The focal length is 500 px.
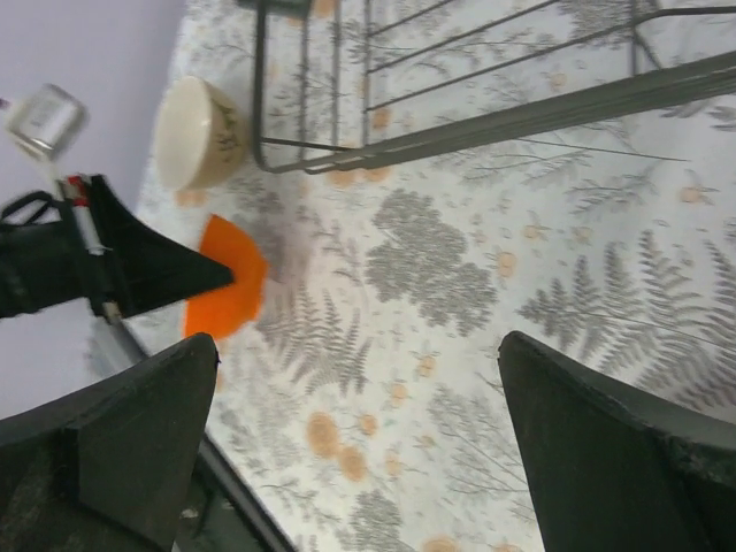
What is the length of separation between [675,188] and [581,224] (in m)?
0.05

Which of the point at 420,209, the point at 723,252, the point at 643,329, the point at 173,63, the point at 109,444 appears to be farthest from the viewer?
the point at 173,63

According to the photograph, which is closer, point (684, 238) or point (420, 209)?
point (684, 238)

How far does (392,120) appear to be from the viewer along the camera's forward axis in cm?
40.4

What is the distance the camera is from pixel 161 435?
0.352 feet

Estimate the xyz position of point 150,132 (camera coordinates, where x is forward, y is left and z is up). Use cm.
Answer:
(72.7, 32.2, 21.1)

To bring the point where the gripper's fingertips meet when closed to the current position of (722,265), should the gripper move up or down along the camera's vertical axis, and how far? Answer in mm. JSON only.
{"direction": "up", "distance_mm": 26}

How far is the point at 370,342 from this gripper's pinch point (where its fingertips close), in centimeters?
26.0

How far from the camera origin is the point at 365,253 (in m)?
0.42

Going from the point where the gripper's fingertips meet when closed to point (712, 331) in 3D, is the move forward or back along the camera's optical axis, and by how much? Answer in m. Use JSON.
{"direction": "forward", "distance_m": 0.107}

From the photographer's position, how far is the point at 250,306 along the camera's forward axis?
421 mm

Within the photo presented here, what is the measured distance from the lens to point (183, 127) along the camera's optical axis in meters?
0.52

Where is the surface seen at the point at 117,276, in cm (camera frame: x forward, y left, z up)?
(33.1, 16.9, 0.0)

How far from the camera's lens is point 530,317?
32.0 cm

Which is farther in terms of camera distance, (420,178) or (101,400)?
(420,178)

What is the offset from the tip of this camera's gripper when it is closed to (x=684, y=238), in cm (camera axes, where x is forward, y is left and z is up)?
(11.7, -17.2, 4.0)

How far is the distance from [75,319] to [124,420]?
807 millimetres

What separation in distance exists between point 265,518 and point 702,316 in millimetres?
419

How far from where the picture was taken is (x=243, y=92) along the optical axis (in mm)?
548

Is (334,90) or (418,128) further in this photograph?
(334,90)

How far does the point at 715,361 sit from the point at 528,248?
119 mm

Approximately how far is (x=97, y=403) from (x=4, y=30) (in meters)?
0.69

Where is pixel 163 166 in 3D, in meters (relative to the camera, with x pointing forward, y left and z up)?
(0.541, 0.224, 0.120)

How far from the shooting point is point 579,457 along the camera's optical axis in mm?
96

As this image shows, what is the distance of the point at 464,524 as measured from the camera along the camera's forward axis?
34.4 cm

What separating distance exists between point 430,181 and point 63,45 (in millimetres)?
539

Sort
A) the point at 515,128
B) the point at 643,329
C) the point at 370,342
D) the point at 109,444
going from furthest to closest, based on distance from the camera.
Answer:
1. the point at 370,342
2. the point at 515,128
3. the point at 643,329
4. the point at 109,444
